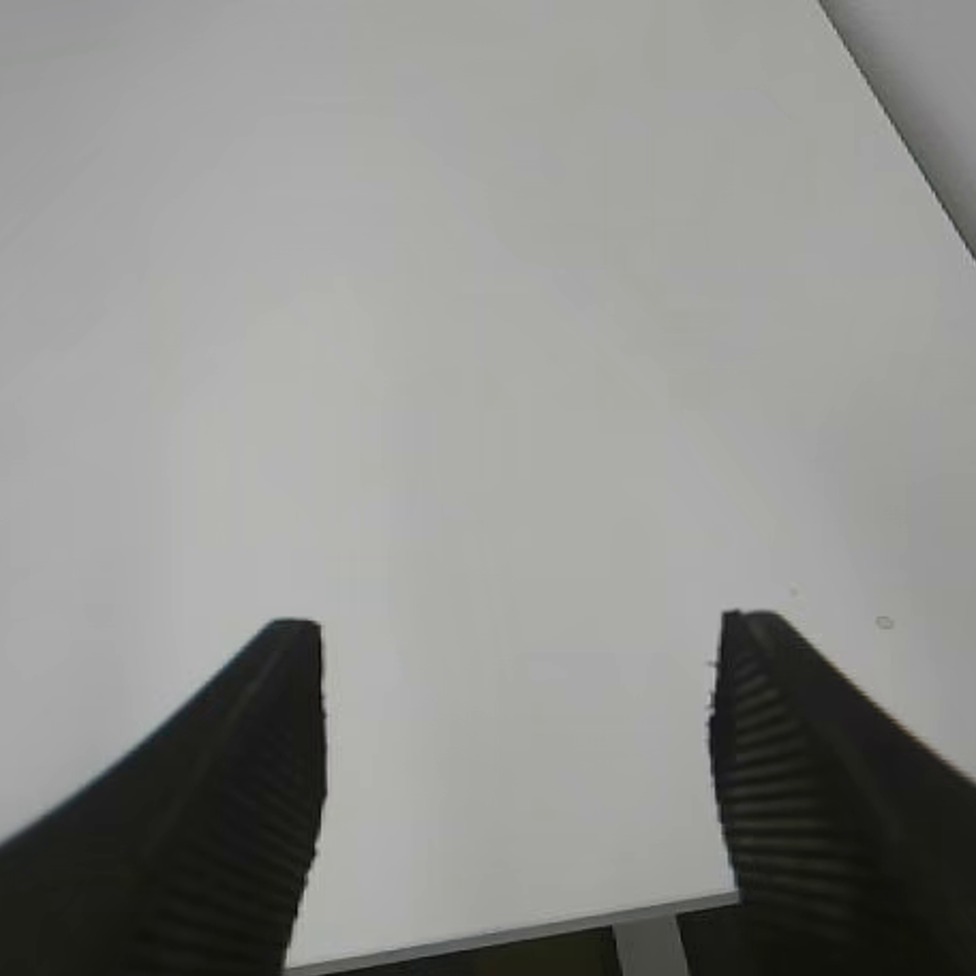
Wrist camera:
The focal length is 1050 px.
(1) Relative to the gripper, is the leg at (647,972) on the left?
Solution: no
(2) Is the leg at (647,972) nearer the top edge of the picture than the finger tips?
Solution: No.
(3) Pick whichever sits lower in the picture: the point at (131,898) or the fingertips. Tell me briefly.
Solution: In the picture, the point at (131,898) appears lower than the fingertips.
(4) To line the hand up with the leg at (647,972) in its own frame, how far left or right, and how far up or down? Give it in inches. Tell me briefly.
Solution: Move 1.9 inches to the right and 10.2 inches down.
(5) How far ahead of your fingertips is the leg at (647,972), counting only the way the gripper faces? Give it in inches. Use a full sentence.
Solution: The approach-axis offset between the TCP and the leg at (647,972) is 7.1 inches.
